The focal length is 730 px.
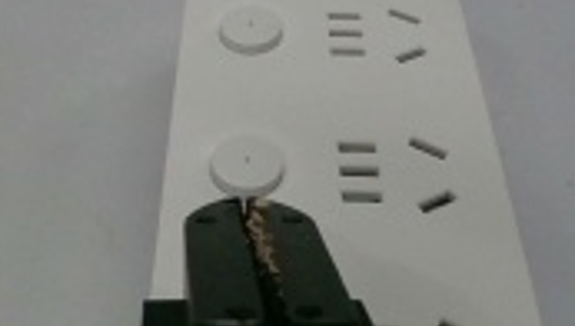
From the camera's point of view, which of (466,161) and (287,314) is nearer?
(287,314)

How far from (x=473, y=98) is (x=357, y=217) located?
42mm

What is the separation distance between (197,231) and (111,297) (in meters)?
0.072

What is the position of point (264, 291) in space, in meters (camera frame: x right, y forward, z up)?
(-0.003, 0.082, -0.015)

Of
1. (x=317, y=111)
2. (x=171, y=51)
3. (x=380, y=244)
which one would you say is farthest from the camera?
(x=171, y=51)

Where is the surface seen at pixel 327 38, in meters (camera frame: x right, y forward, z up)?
(0.008, 0.171, 0.028)

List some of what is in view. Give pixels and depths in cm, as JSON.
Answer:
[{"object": "long white plastic power strip", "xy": [403, 98], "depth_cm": 16.0}, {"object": "round white button", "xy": [247, 164], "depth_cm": 14.3}]

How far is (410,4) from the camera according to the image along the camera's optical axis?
7.10 inches

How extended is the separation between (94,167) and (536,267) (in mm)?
107

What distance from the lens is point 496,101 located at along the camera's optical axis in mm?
206

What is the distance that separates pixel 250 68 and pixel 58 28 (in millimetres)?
81

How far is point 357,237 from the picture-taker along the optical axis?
0.445 ft

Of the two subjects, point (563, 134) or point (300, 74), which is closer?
point (300, 74)

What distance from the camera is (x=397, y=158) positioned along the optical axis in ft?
0.488

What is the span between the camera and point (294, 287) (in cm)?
7.9

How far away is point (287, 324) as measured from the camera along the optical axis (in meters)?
0.073

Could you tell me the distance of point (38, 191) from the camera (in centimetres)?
17.3

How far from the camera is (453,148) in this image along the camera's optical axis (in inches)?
5.96
